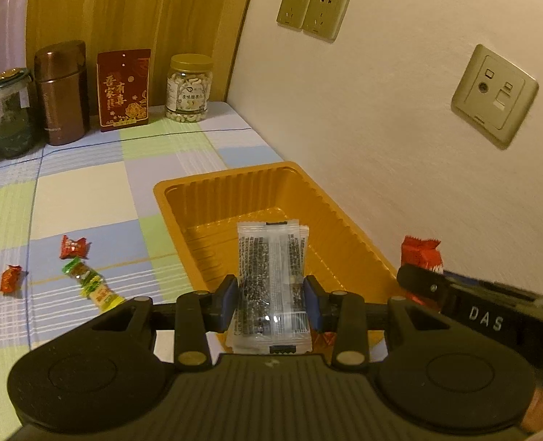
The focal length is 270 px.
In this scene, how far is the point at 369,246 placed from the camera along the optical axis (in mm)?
311

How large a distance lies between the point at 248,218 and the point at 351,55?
0.29 meters

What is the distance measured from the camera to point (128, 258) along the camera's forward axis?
0.954 feet

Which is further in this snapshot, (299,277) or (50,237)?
(50,237)

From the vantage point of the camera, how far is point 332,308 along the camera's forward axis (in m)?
0.10

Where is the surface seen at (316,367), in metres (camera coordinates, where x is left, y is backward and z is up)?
(-0.011, -0.058, -0.036)

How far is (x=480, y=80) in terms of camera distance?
196 mm

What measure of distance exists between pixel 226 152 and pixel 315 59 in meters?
0.24

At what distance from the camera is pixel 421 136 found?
0.934 feet

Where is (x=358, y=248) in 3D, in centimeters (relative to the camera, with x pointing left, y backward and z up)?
(-10.6, -31.9, -3.4)

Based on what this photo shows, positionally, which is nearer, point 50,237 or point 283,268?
point 283,268

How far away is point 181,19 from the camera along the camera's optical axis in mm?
443

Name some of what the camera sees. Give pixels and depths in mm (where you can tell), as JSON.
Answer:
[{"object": "orange tray", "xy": [239, 189], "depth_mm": 361}, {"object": "clear snack packet", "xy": [271, 269]}, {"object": "red box", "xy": [124, 88], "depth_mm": 416}, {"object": "green-yellow wrapped snack", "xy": [92, 285], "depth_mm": 244}, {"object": "brown canister", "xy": [61, 91], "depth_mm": 336}, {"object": "nut jar", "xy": [187, 87], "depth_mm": 483}]

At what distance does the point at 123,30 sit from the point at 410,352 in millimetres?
638

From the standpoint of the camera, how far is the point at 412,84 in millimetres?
272

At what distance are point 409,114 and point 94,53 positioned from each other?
1.916ft

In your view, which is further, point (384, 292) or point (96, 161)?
point (96, 161)

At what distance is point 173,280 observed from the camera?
288 mm
